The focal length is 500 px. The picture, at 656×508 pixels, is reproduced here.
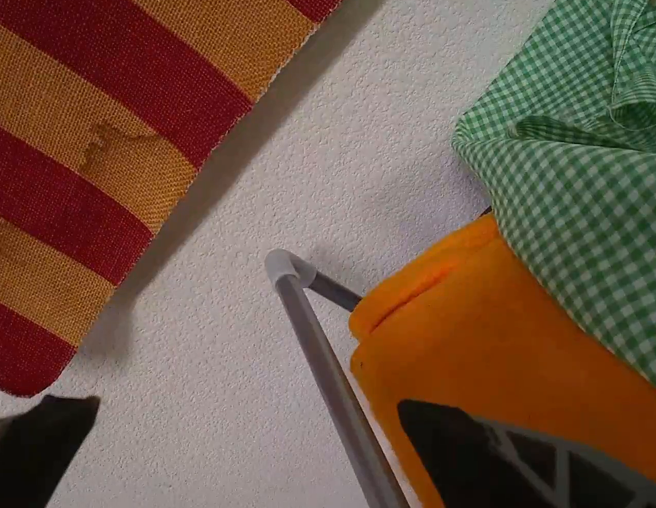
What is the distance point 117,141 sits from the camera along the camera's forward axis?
0.870 ft

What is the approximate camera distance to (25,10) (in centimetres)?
22.0

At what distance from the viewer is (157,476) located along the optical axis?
0.430 meters

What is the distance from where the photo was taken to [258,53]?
0.846ft

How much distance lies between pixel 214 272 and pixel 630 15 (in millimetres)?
295

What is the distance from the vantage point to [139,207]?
10.98 inches

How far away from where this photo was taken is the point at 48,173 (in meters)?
0.260

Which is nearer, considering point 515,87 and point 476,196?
point 515,87

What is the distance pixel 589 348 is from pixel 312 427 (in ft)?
1.097

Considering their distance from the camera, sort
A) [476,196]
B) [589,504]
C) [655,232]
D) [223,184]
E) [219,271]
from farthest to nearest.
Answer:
1. [476,196]
2. [219,271]
3. [223,184]
4. [655,232]
5. [589,504]

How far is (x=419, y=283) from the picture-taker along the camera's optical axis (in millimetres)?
243

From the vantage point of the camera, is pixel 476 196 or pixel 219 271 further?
pixel 476 196

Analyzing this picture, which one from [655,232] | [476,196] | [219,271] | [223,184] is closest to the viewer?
[655,232]

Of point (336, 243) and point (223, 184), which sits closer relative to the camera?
point (223, 184)

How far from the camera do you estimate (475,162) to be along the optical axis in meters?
0.254

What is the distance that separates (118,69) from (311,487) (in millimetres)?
437

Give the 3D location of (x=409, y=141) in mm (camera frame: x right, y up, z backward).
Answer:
(54, 73, -332)

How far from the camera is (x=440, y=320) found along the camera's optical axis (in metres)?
0.218

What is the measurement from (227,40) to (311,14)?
0.148ft

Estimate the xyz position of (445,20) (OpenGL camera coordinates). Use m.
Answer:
(0.071, 0.137, -0.298)

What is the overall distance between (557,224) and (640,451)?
0.081m

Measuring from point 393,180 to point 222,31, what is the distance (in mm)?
150

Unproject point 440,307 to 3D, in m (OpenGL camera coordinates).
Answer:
(0.050, -0.023, -0.223)
